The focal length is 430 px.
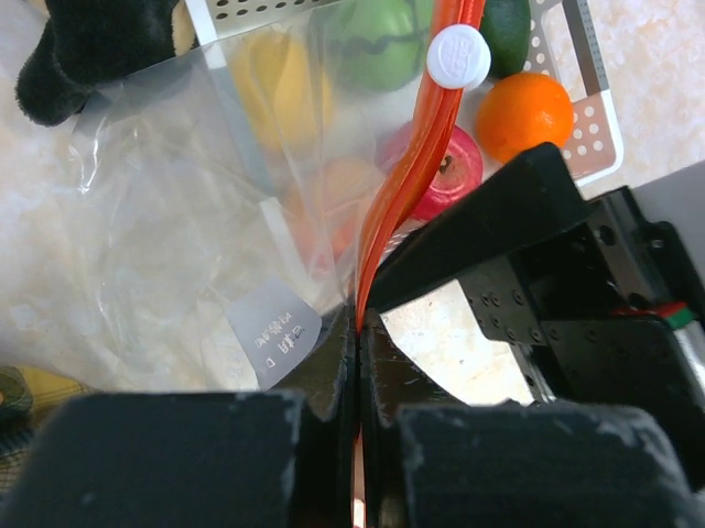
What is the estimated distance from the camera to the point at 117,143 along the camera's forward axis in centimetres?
30.1

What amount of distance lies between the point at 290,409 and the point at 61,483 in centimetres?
1.6

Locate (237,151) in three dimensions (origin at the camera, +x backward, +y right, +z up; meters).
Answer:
(-0.333, -0.094, 0.088)

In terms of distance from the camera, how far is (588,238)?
13.7cm

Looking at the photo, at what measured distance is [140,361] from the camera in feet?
1.01

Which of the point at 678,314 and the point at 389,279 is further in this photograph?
the point at 389,279

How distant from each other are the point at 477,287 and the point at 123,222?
251 millimetres

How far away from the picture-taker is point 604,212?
0.373 ft

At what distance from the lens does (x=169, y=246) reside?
1.030ft

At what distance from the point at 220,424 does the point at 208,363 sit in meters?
0.32

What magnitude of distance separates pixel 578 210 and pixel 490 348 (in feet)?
1.08

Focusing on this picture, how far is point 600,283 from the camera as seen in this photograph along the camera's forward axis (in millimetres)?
138

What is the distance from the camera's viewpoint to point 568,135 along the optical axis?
0.36 metres

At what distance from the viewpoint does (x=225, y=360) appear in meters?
0.33

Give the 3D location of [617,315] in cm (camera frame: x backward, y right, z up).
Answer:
(-11.8, 7.2, -1.4)

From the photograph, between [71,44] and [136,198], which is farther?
[136,198]

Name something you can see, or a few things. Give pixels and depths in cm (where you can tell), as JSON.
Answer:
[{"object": "zipper", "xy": [410, 165]}, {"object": "zip-top bag", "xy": [166, 253], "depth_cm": 31.3}]

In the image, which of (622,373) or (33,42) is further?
(33,42)
